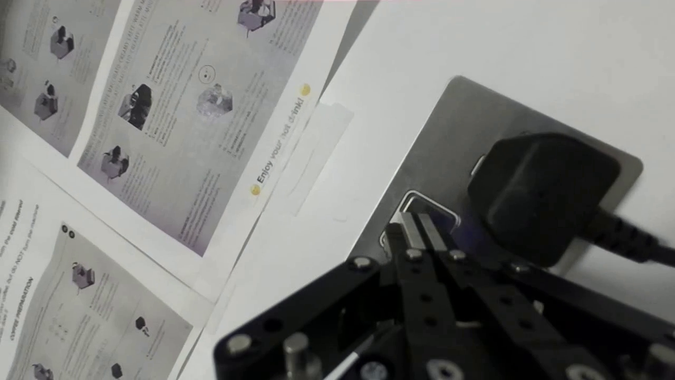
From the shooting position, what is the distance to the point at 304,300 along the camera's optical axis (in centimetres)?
9.9

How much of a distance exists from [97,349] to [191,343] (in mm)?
81

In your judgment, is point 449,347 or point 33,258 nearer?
point 449,347

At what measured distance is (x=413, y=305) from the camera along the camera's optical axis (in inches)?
3.55

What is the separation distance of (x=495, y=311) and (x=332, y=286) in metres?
0.043

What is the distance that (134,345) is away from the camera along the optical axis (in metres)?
0.243

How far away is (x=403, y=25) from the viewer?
0.583ft

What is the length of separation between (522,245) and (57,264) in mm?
301

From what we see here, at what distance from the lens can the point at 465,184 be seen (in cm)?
17.2

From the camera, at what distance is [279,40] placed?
19.8cm

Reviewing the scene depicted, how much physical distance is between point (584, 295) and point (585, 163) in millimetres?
55

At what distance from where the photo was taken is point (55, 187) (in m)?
0.258

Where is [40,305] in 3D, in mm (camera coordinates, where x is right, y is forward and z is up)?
(-217, 269, -86)

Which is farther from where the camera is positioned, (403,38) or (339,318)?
(403,38)

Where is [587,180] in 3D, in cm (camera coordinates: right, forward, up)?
(9.5, 13.4, 0.3)

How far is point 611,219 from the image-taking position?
5.54 inches

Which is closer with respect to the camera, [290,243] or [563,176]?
[563,176]

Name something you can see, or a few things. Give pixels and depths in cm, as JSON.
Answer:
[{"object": "black plug", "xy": [542, 195], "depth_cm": 13.8}, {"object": "white wall", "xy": [580, 64], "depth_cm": 15.5}, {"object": "wall socket", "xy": [474, 114], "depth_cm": 16.9}, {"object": "switch", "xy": [440, 212], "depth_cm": 17.6}]
